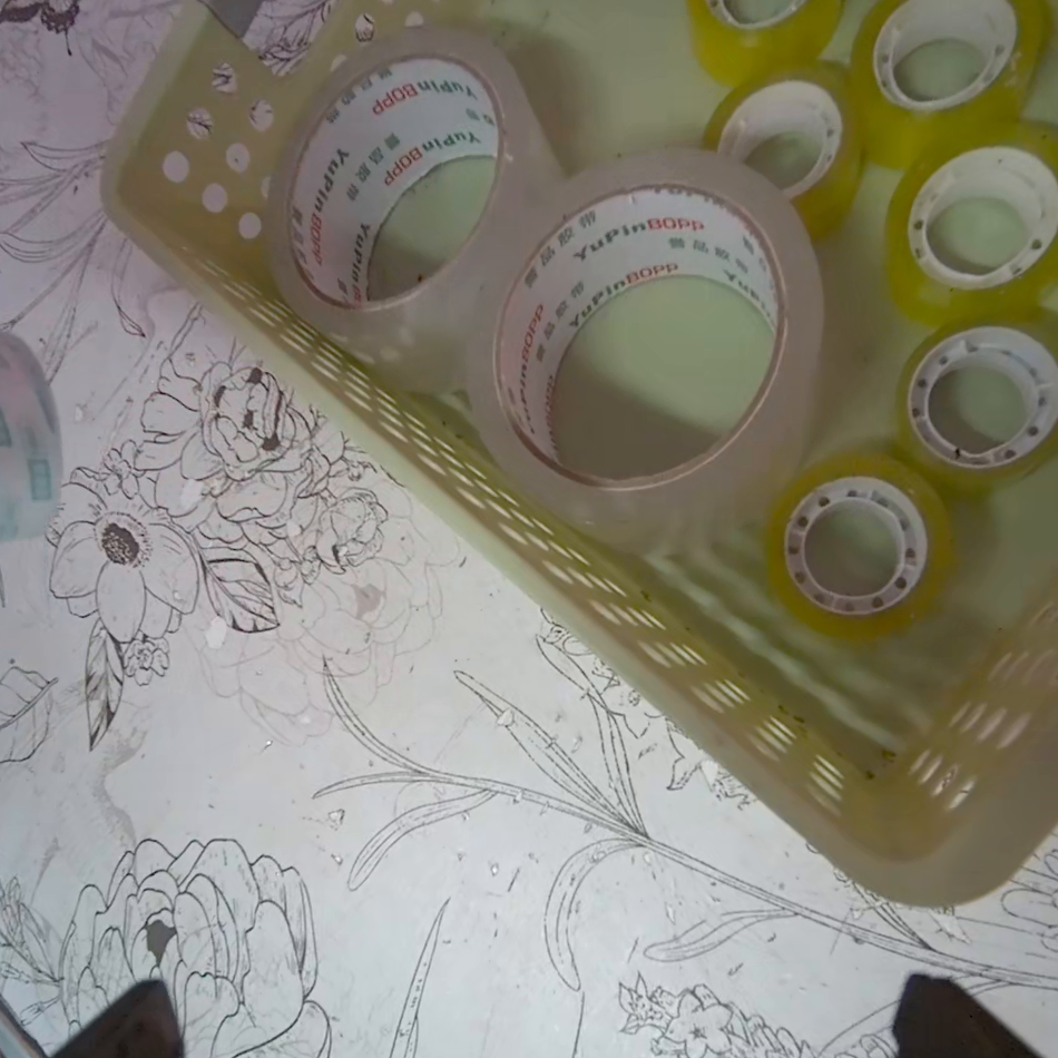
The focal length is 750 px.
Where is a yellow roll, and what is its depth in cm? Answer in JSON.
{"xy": [786, 39], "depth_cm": 23.2}
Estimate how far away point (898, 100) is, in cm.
21.5
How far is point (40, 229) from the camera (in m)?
0.36
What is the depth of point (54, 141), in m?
0.37
